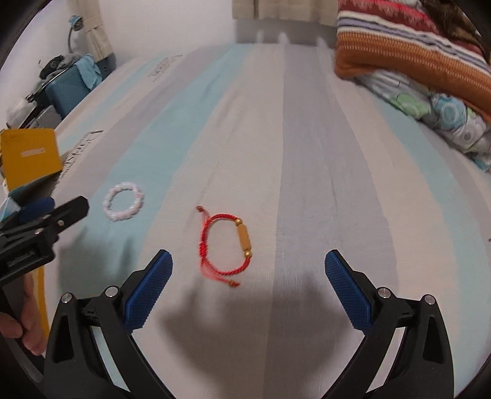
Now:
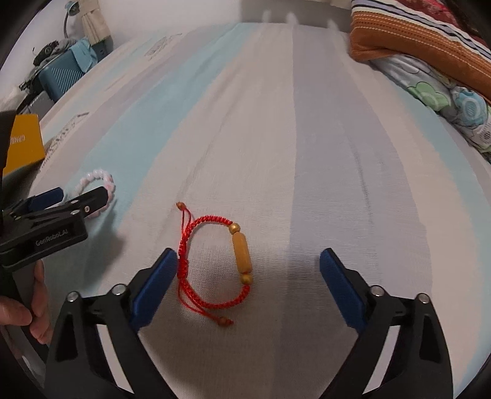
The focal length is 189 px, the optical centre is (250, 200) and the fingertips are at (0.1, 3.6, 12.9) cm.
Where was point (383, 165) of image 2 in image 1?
[352, 173]
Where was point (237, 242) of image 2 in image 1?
[241, 230]
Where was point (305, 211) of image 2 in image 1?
[288, 208]
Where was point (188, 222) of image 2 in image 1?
[206, 219]
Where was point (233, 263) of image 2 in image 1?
[238, 244]
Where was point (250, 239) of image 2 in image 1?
[249, 228]
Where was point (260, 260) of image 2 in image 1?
[257, 241]
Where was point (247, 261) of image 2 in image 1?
[248, 242]
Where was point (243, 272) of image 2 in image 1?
[245, 249]
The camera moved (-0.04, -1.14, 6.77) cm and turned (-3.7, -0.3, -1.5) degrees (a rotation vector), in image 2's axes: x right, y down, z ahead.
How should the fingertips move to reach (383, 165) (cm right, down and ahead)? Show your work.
Same point in image 1: (352, 173)
Lens distortion: too large to triangulate
Estimated depth ≈ 18.0 cm
Right of the camera ≈ 15.6 cm
Down from the camera ≈ -4.1 cm
From the fingertips = (right, down, depth) − fingertips = (15.6, -4.1, 18.0) − (0.1, 3.6, 12.9) = (15.5, -7.7, 5.1) cm
If I closed now, would that point be between the fingertips? no
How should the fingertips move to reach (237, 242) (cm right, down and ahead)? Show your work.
Same point in image 1: (241, 230)
Lens distortion: small
With the camera's turn undone = (241, 230) rotated by (3.7, 0.3, 1.5) degrees = (241, 217)
Disparity in y = 217 − 242 = -25 px
Pixels from centre = 217 − 200 = 17 px
Depth = (focal length × move down − pixels from centre × move ahead) / disparity = (189 × (-1.14) − 17 × 6.77) / (-25) = (-215.46 − 115.09) / (-25) = -330.55 / (-25) = 13.2 cm
Right of the camera = (x − centre x) × depth / focal length = (237 − 250) × 13.2 / 189 = -0.9 cm
Down from the camera = (y − centre y) × depth / focal length = (242 − 200) × 13.2 / 189 = 2.9 cm
From the fingertips = (right, down, depth) − fingertips = (-0.9, 2.9, 13.2) − (0.1, 3.6, 12.9) = (-1.0, -0.7, 0.3) cm
If I closed now, would that point be between the fingertips? yes
